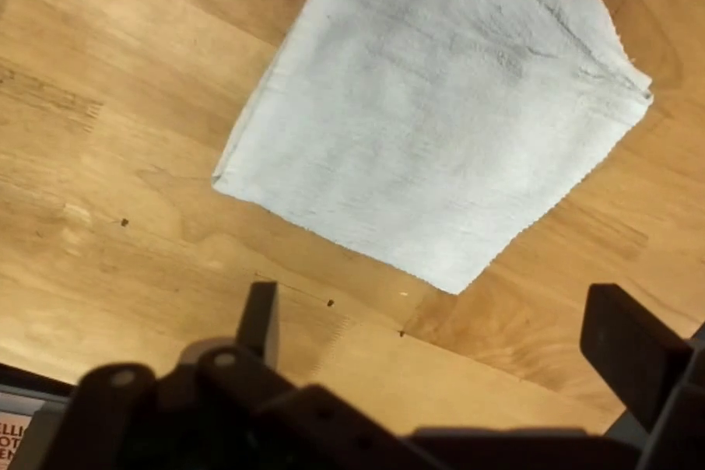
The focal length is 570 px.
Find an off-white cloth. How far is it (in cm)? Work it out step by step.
Pixel: (449, 96)
Endpoints: (291, 26), (575, 184)
Apparent span = √((575 − 291)² + (184 − 26)²) = 325 px
Real span ≈ 22.3 cm
Distance = focal length × real span / apparent span = 570 × 22.3 / 325 = 39.1 cm
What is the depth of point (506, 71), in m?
0.37
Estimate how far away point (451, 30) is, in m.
0.36
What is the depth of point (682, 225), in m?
0.43
